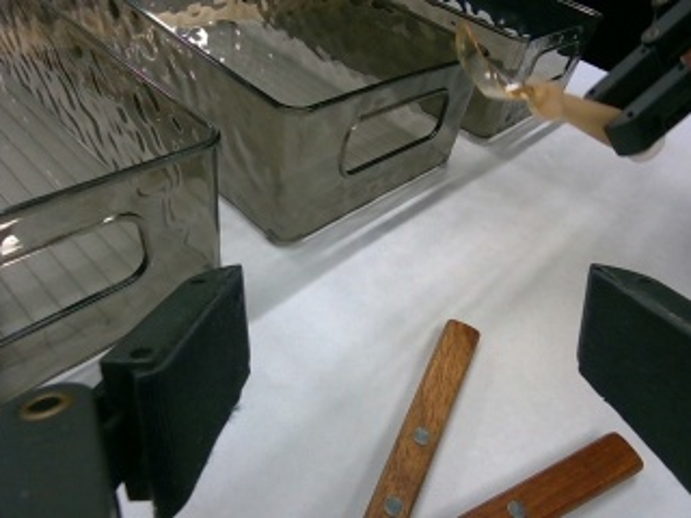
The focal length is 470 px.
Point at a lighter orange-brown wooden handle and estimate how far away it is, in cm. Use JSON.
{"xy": [396, 495], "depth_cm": 15.2}
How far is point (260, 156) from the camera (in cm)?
20.8
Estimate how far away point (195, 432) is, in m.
0.073
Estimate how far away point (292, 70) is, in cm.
37.3
